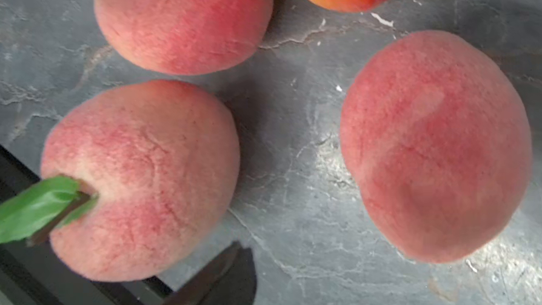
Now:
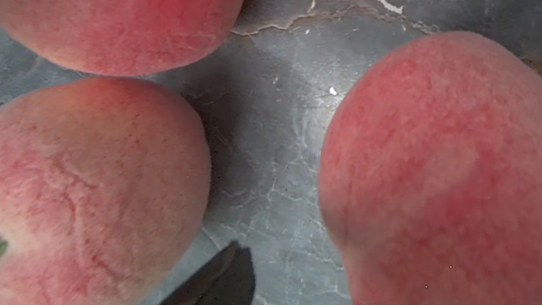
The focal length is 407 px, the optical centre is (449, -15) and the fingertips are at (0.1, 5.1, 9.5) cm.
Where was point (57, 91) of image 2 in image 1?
[134, 86]
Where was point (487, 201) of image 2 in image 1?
[451, 121]
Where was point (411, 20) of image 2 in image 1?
[399, 31]
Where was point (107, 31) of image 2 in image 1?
[184, 36]
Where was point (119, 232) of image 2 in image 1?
[183, 188]
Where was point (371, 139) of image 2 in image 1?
[377, 91]
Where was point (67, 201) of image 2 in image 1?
[149, 161]
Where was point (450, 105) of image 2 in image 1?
[428, 67]
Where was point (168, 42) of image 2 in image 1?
[223, 46]
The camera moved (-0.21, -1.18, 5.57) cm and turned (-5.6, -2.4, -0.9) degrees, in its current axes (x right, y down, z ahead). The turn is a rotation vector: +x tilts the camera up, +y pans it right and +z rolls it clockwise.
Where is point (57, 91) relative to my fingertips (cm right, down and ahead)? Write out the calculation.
In image 1: (134, 86)
Lens distortion: small
With the camera's turn undone = (134, 86) rotated by (5.6, 2.4, 0.9) degrees = (165, 38)
Disparity in x = 165 - 57 = 108 px
Pixels from centre = 165 - 449 = -284 px
Depth = (focal length * move right - pixels from centre * move ahead) / disparity = (407 * (-0.21) - (-284) * 5.57) / 108 = (-85.47 - (-1581.88)) / 108 = 1496.41 / 108 = 13.9 cm
Right of the camera ≈ -13.4 cm
Down from the camera ≈ 3.4 cm
From the fingertips = (right, down, depth) - fingertips = (-13.4, 3.4, 13.9) - (0.1, 5.1, 9.5) = (-13.5, -1.7, 4.4) cm
Would closing now pinch that exact spot? no
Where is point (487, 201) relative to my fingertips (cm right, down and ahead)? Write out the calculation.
In image 1: (451, 121)
Lens distortion: small
With the camera's turn undone = (451, 121) rotated by (5.6, 2.4, 0.9) degrees = (466, 78)
Disparity in y = 78 - 201 = -123 px
Pixels from centre = 78 - (-15) = 93 px
Depth = (focal length * move down - pixels from centre * move ahead) / disparity = (407 * (-1.18) - 93 * 5.57) / (-123) = (-480.26 - 518.01) / (-123) = -998.27 / (-123) = 8.1 cm
Right of the camera ≈ 0.8 cm
Down from the camera ≈ 4.0 cm
From the fingertips = (right, down, depth) - fingertips = (0.8, 4.0, 8.1) - (0.1, 5.1, 9.5) = (0.7, -1.1, -1.4) cm
Would closing now pinch that exact spot? maybe
